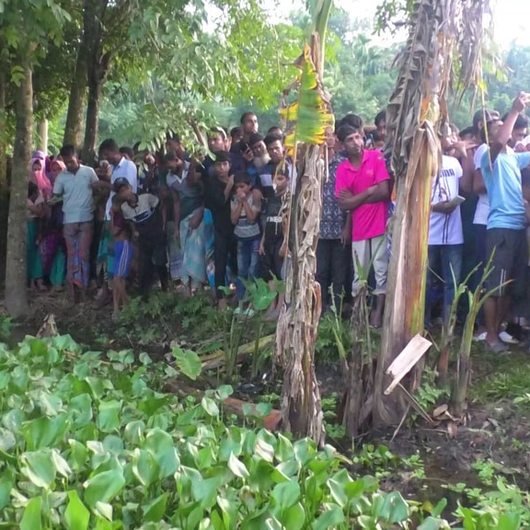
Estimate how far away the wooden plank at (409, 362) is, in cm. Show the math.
Endpoints: (428, 339), (383, 393)
Physical size ≈ 38.8 cm
Size in pixels = √((428 − 383)² + (393 − 339)²) = 70 px
Focal length ≈ 800 px
Distance = focal length × physical size ÷ size in pixels = 800 × 38.8 ÷ 70 = 443.4 cm
